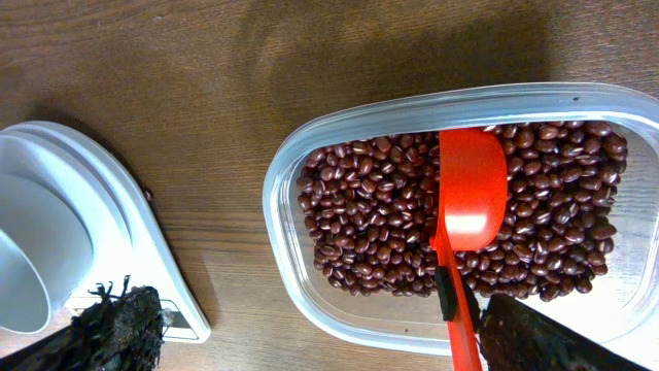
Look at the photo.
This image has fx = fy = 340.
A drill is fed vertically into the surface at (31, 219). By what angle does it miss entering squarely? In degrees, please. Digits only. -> 74
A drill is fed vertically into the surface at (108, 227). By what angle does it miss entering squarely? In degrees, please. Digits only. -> 7
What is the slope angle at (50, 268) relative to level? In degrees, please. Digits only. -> 73
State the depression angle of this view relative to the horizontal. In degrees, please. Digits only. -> 61
